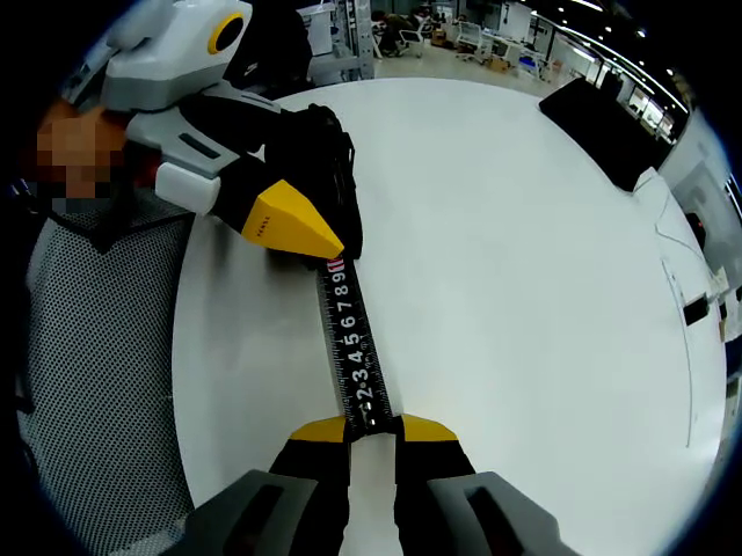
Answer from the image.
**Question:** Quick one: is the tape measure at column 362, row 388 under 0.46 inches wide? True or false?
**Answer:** False.

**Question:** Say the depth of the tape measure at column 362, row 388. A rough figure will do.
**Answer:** 11 centimeters.

